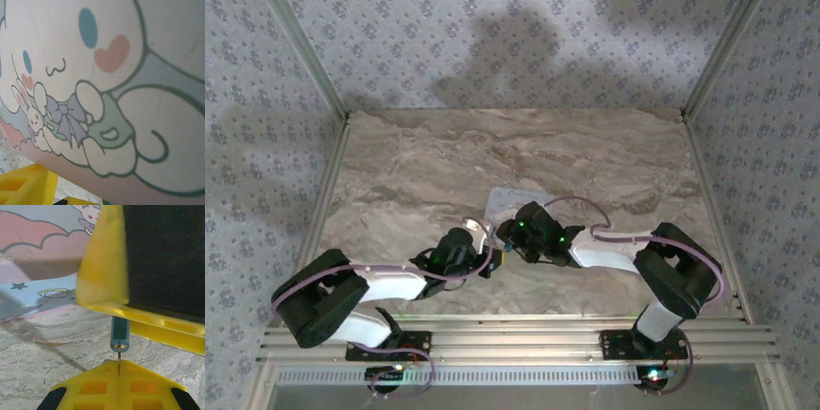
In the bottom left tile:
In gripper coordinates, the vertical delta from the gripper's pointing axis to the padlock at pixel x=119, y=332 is 0.8 inches up.
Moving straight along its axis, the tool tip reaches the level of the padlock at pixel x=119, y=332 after 0.3 inches.
